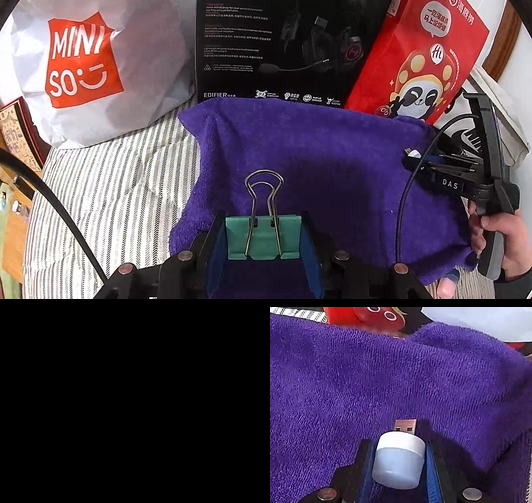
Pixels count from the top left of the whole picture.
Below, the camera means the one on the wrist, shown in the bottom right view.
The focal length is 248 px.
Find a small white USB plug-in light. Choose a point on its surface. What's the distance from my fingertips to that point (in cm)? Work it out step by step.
Where the fingertips would meet: at (402, 452), depth ≈ 12.9 cm
Small white USB plug-in light: at (397, 460), depth ≈ 10.5 cm
Ahead = object depth − fingertip depth = 10.5 − 12.9 = -2.4 cm
Right of the fingertips ≈ -0.2 cm
Down from the fingertips ≈ -0.3 cm
Distance = √(ahead² + right² + down²) = √((-2.4)² + (-0.2)² + (-0.3)²) = 2.4 cm
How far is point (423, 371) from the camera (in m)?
0.120
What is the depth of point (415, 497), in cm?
11.4
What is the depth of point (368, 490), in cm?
9.0
